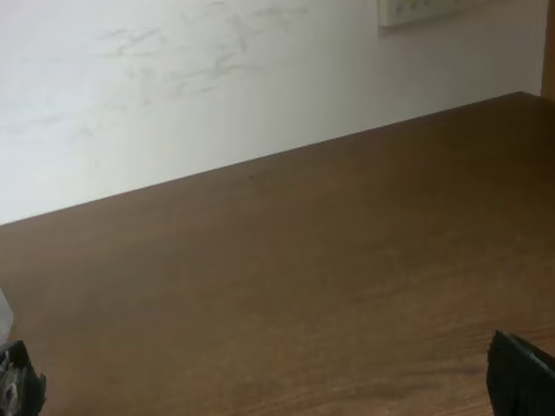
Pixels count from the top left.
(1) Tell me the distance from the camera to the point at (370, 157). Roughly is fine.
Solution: It's roughly 58 cm from the lens.
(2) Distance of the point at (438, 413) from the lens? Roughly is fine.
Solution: The point at (438, 413) sits about 26 cm away.
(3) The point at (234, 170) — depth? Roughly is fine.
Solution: Roughly 61 cm.
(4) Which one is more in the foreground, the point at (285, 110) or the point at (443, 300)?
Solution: That would be the point at (443, 300).
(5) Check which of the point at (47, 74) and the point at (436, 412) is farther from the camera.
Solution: I think the point at (47, 74).
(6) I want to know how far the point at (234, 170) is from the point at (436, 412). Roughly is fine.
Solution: It's about 41 cm.
